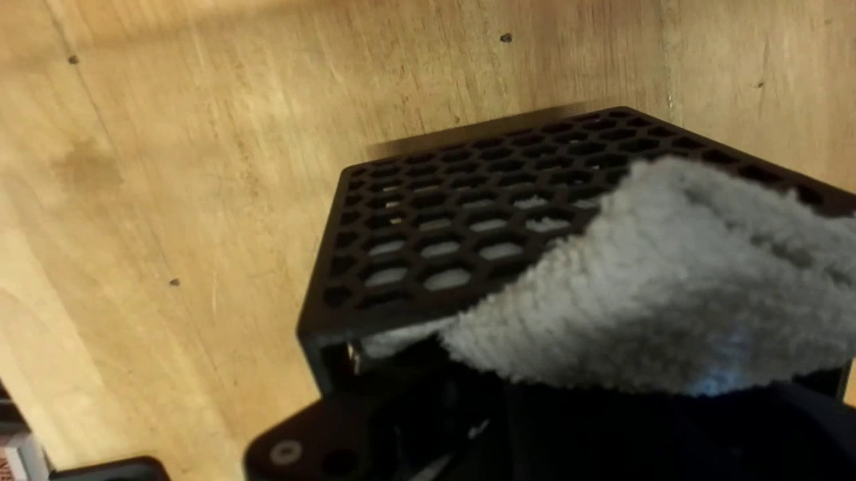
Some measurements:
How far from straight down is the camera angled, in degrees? 19°
